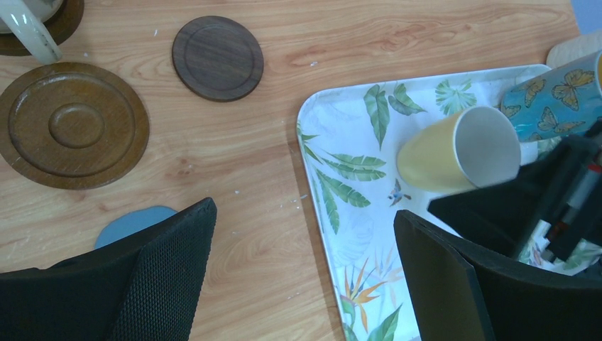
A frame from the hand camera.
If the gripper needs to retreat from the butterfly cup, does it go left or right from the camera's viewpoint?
left
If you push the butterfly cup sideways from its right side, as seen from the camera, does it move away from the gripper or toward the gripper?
toward the gripper
